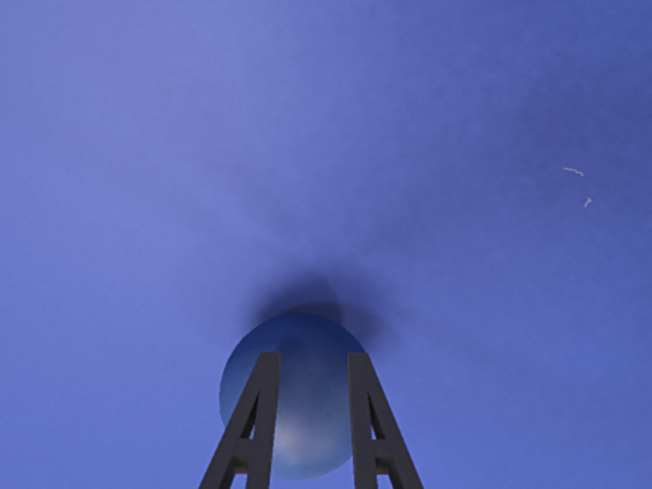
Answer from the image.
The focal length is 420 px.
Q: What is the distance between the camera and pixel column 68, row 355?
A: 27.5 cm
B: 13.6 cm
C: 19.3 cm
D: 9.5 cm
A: B
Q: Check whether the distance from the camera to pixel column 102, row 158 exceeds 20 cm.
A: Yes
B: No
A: B
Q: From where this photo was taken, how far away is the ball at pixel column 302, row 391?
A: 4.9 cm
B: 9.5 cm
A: B
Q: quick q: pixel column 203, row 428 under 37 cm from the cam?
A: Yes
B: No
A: A
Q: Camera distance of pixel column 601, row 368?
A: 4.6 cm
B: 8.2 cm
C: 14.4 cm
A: C
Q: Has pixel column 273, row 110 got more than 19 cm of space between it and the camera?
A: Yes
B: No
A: B
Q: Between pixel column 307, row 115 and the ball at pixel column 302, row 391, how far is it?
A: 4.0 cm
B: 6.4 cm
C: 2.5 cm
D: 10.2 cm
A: B
